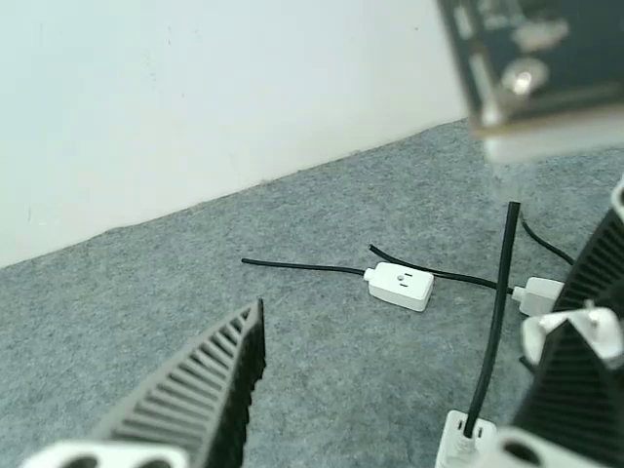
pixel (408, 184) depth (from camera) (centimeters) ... 49.9
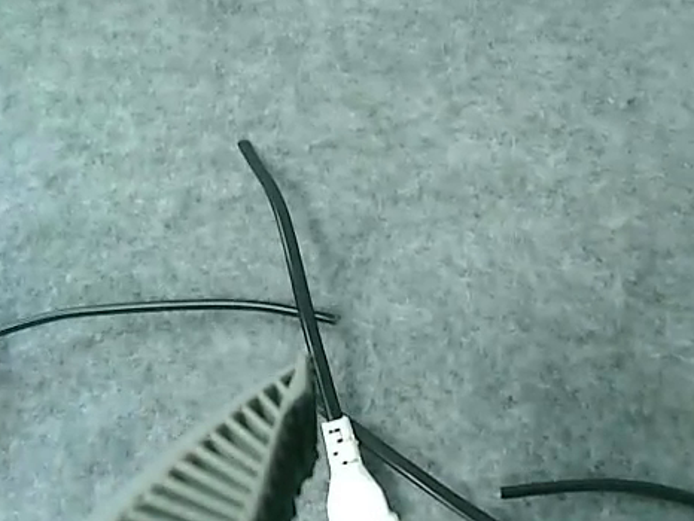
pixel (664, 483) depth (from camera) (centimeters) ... 21.6
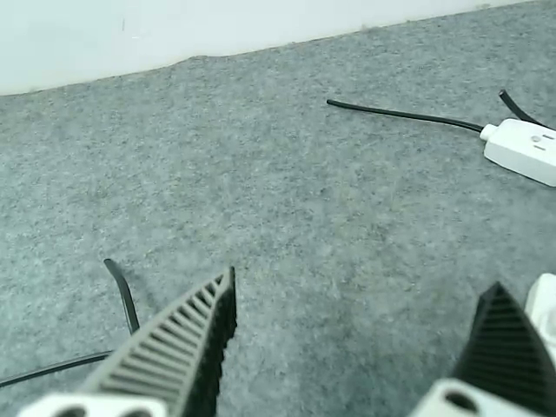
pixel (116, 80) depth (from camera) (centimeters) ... 42.7
